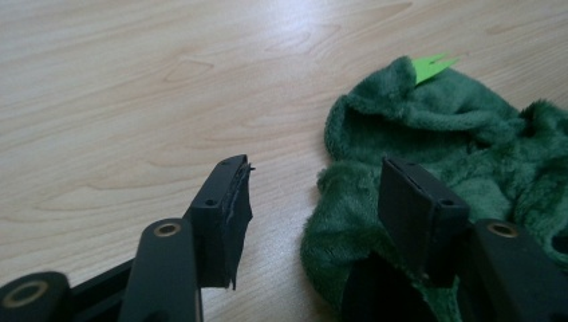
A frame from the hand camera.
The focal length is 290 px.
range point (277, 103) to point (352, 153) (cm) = 6
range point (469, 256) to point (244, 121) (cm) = 13
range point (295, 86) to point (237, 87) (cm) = 4
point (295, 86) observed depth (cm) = 18
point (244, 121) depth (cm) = 17
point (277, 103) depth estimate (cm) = 18
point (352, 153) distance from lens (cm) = 15
